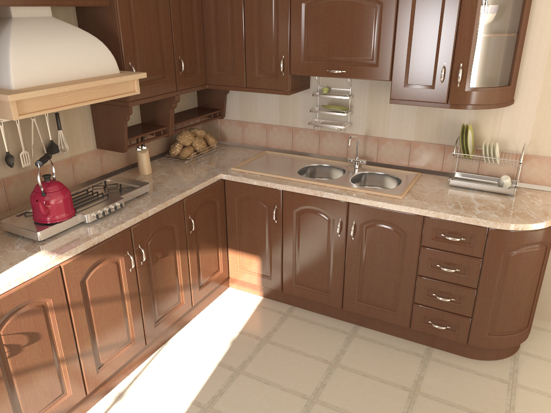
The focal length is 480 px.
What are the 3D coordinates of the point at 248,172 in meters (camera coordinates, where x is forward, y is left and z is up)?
(2.95, 0.17, 0.21)

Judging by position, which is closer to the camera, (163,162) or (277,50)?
(277,50)

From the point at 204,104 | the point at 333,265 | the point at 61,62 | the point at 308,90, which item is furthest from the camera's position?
the point at 204,104

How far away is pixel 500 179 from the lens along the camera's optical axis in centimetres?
266

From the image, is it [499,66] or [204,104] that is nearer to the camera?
[499,66]

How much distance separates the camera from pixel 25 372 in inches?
75.3

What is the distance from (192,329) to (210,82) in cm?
156

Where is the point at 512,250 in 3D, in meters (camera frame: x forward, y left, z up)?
(2.31, -1.15, -0.21)

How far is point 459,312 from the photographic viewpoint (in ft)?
8.25

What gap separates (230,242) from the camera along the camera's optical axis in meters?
3.10

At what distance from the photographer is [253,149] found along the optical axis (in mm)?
3443

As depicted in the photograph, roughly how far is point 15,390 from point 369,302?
181 centimetres

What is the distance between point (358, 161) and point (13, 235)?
194cm

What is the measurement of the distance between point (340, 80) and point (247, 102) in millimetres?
715

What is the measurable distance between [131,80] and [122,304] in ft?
3.65

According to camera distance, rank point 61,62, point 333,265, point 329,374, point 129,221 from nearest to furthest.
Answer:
point 61,62 < point 129,221 < point 329,374 < point 333,265

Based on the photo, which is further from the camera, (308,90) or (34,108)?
(308,90)

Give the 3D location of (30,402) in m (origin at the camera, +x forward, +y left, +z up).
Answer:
(1.96, 1.01, -0.81)

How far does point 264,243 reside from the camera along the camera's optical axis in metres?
2.98

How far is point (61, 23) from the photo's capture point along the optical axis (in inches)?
86.2

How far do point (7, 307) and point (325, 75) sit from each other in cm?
195

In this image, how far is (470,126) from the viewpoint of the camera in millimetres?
2648

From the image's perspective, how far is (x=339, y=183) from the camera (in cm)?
276
